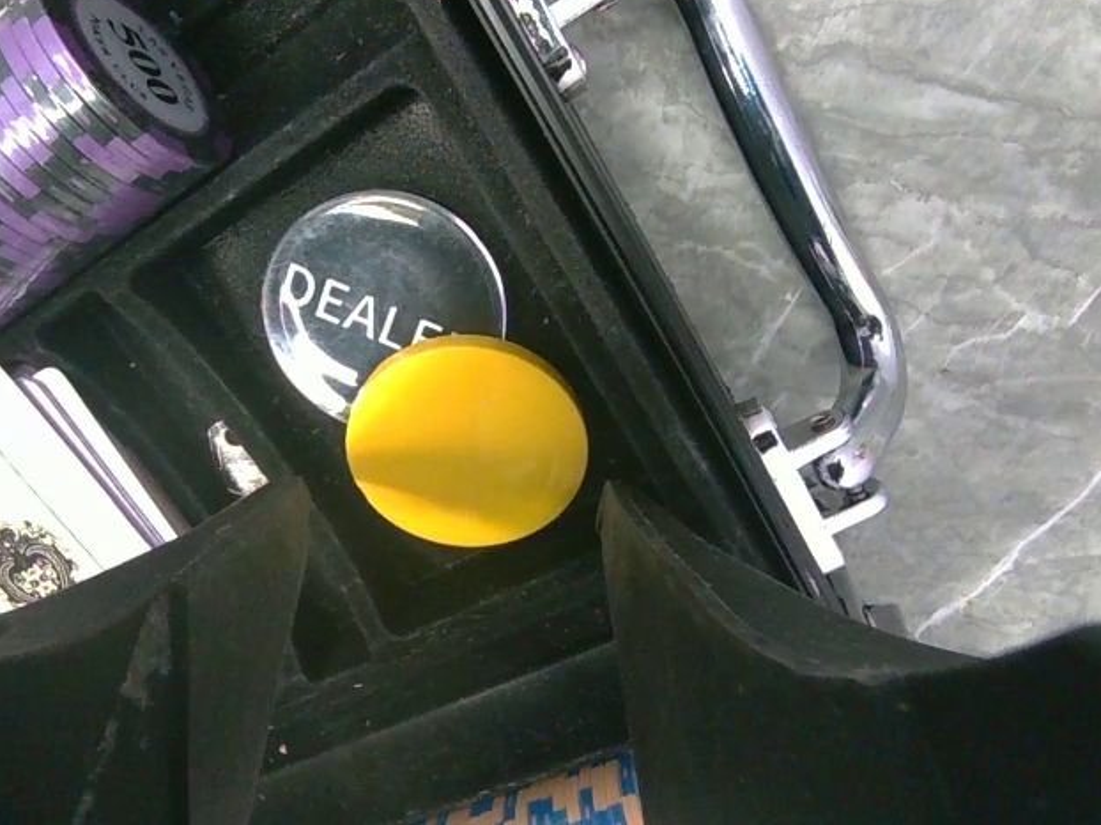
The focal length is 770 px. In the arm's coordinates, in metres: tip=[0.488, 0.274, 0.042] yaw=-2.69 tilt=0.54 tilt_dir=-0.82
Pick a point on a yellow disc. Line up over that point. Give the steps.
Yellow disc: pixel (468, 448)
Where the gripper would land: (449, 493)
Error right in the picture ≈ 0.005 m
Error up in the picture ≈ 0.013 m
Picture right, in the arm's axes = (cos(yaw), sin(yaw)) = (cos(-2.69), sin(-2.69)) = (-0.900, -0.436)
Picture up, in the arm's axes = (-sin(yaw), cos(yaw)) = (0.436, -0.900)
Move = error right × picture right + error up × picture up = 0.005 × (-0.900, -0.436) + 0.013 × (0.436, -0.900) = (0.001, -0.014) m
Target = tip + move = (0.488, 0.274) + (0.001, -0.014) = (0.489, 0.260) m
Length of the move = √(0.001² + (-0.014)²) = 0.014 m
Already lined up (within 0.02 m)? 0.014 < 0.02, so yes
